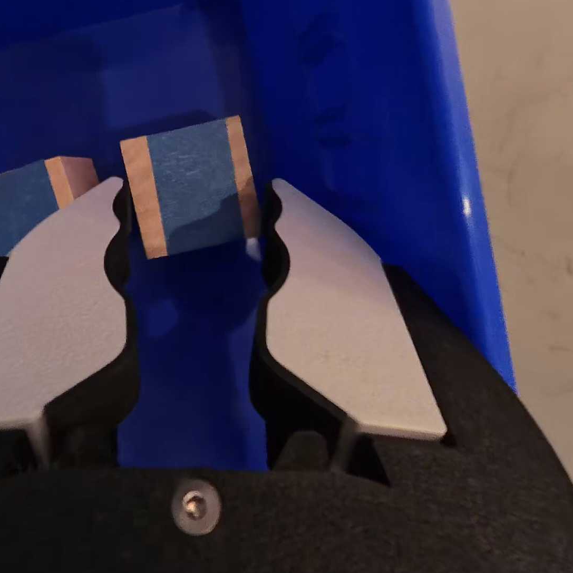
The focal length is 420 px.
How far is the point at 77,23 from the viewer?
0.438 feet

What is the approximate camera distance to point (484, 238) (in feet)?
0.272

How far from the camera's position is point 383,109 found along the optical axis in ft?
0.290

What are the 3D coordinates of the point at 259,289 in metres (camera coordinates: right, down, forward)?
(-0.013, 0.000, 0.183)

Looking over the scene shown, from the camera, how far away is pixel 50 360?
6.7 cm

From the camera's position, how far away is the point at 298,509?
5.6cm

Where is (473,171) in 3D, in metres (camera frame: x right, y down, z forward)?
(0.031, -0.021, 0.079)

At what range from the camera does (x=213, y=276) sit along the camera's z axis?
17.7 centimetres

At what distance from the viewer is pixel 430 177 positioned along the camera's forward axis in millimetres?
83

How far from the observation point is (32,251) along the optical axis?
0.278 ft

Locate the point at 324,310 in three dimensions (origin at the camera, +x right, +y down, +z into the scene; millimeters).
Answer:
(6, 4, 87)

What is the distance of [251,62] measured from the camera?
0.509 ft
